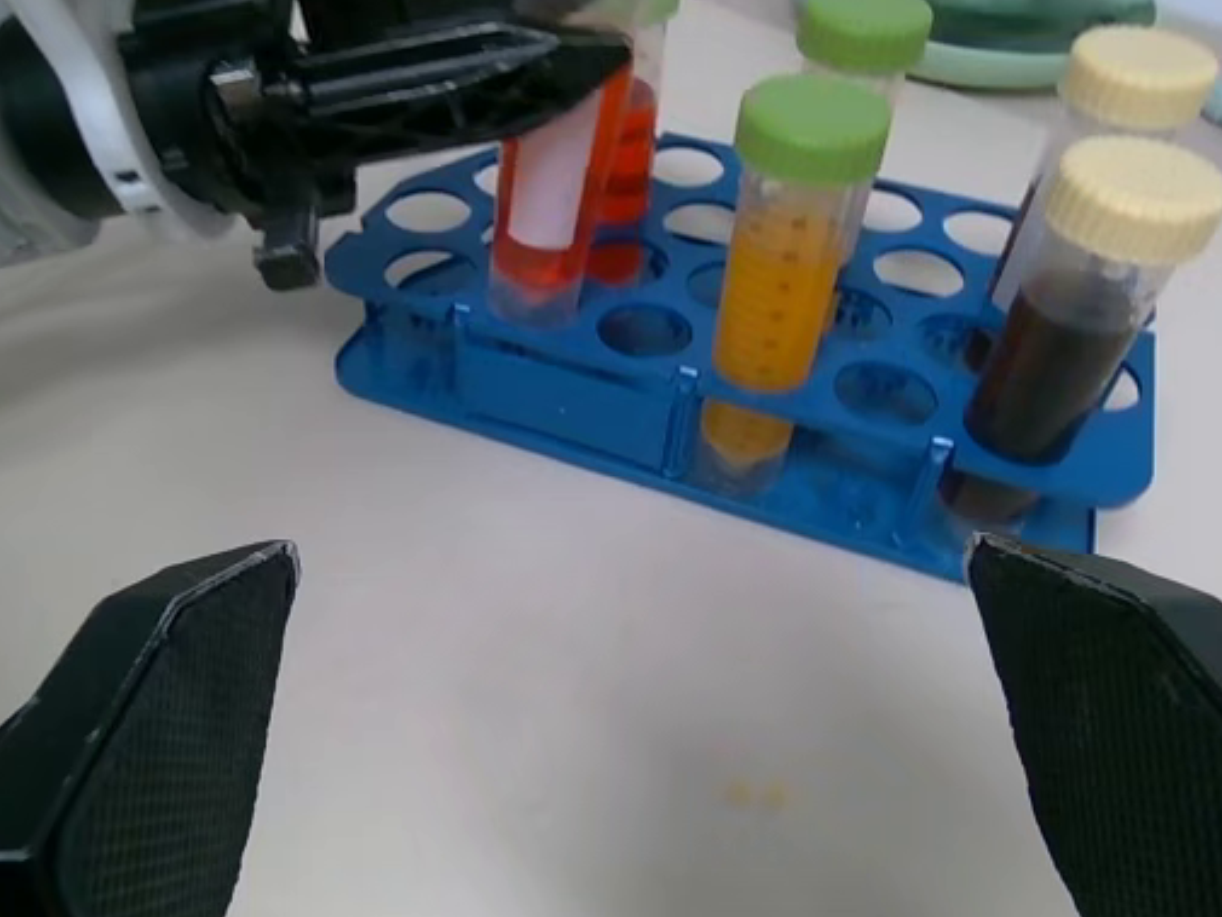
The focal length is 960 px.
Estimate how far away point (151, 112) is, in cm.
22.1
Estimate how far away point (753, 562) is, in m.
0.290
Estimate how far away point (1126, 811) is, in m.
0.074
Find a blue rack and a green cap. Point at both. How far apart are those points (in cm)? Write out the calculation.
Blue rack: at (601, 393), depth ≈ 28.9 cm
Green cap: at (811, 129), depth ≈ 21.8 cm
Difference in the image plane ≈ 6.8 cm
Depth difference = 28.9 - 21.8 = 7.1 cm
Distance = √(difference in the image plane² + depth difference²) = √(6.8² + 7.1²) = 9.8 cm
